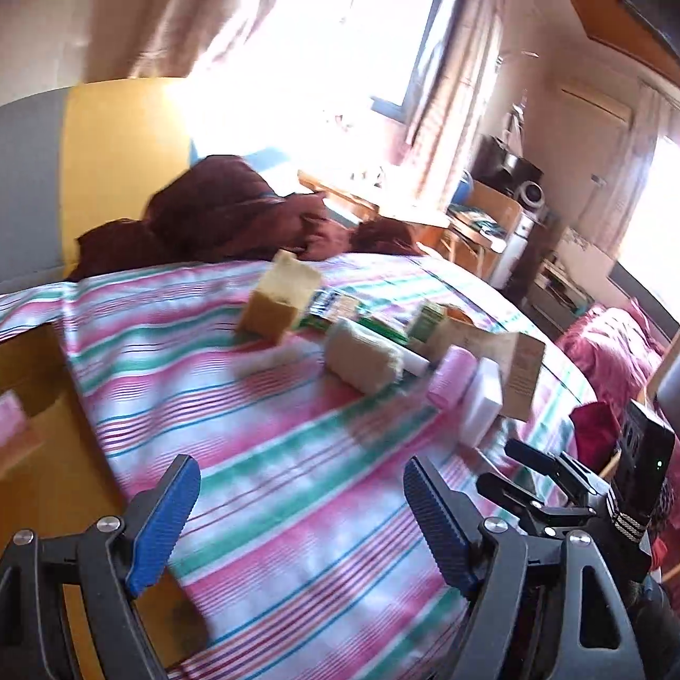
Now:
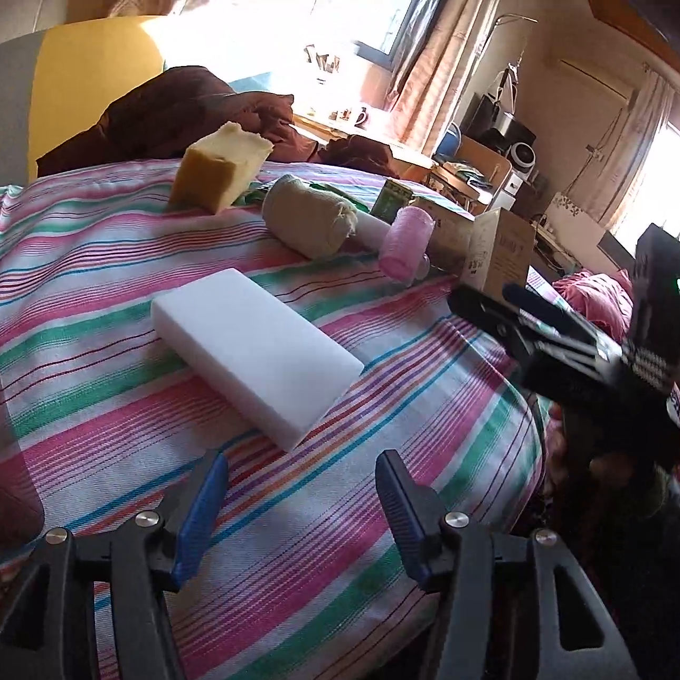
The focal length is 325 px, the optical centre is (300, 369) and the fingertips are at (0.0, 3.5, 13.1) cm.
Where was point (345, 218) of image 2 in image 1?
[393, 367]
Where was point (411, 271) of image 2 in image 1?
[448, 404]
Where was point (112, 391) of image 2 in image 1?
[245, 538]
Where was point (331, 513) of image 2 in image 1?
[392, 601]
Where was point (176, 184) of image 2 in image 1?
[242, 318]
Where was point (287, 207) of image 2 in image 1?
[346, 353]
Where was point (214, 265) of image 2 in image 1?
[292, 411]
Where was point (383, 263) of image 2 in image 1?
[428, 395]
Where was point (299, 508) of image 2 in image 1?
[373, 601]
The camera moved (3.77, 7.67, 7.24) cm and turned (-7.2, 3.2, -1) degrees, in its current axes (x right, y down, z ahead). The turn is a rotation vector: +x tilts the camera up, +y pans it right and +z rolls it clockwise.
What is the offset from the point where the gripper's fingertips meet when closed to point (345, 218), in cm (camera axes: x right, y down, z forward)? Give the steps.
In image 1: (393, 367)
Lens distortion: too large to triangulate
Depth by eye ≈ 22.6 cm
Right of the camera ≈ 3.3 cm
Down from the camera ≈ -11.4 cm
Offset = (right, down, depth) - fingertips = (3.3, -11.4, 22.6) - (0.0, 3.5, 13.1) = (3.3, -14.9, 9.5) cm
Between the fingers? no
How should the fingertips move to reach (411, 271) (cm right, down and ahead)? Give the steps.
In image 1: (448, 404)
Lens distortion: too large to triangulate
Depth by eye ≈ 24.9 cm
Right of the camera ≈ 9.1 cm
Down from the camera ≈ -8.1 cm
Offset = (right, down, depth) - fingertips = (9.1, -8.1, 24.9) - (0.0, 3.5, 13.1) = (9.1, -11.6, 11.8) cm
Between the fingers? no
